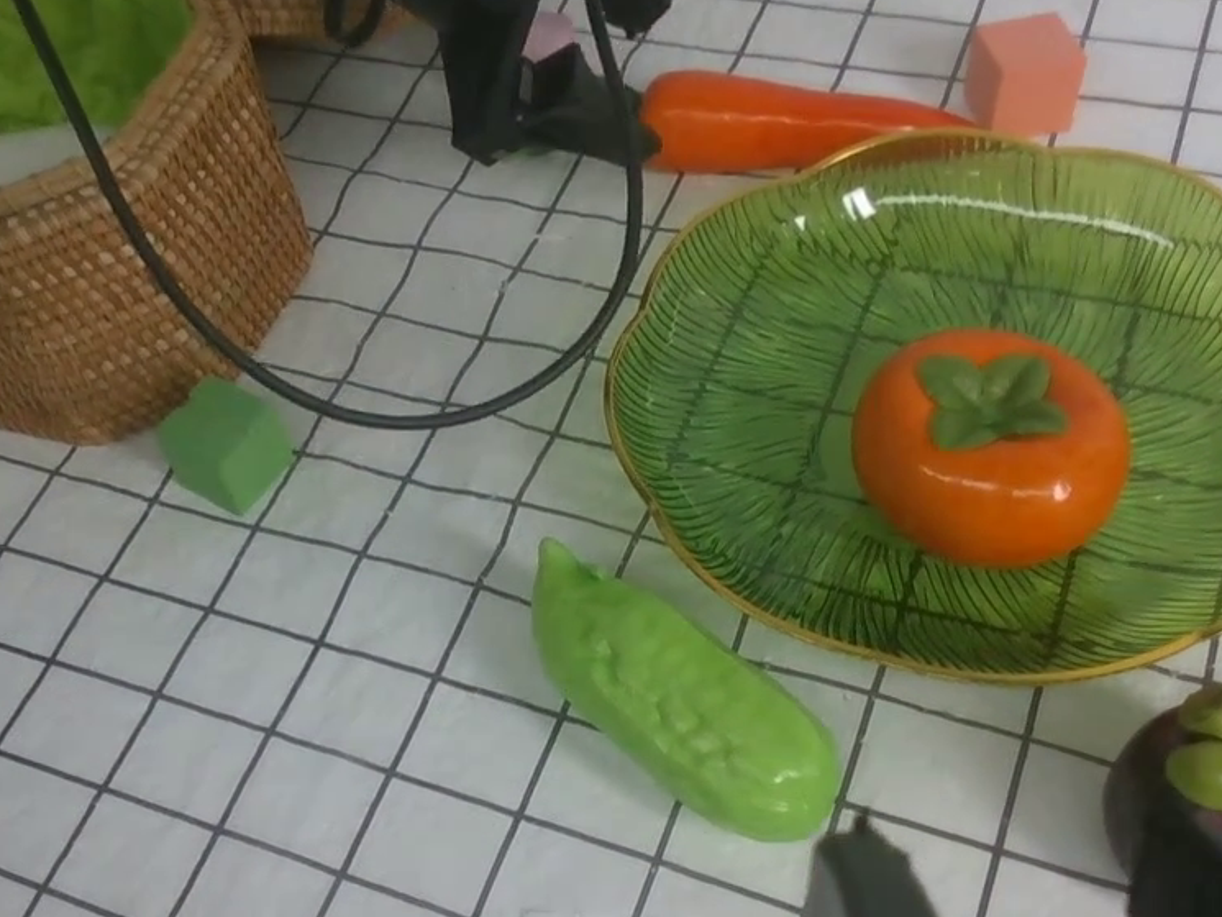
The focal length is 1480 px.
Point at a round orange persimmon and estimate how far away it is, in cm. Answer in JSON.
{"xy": [988, 419], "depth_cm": 48.8}
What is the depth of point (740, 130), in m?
0.637
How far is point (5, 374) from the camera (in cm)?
59.7
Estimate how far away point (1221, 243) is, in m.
0.550
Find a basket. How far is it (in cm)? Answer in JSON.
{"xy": [12, 328], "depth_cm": 56.5}
